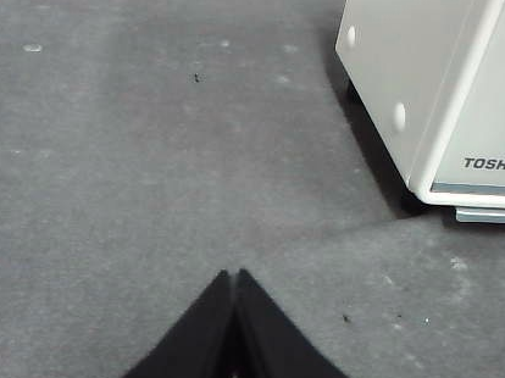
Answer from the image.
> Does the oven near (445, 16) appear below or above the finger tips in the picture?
above
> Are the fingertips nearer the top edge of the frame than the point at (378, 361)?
yes
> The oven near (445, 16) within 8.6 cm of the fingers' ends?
no
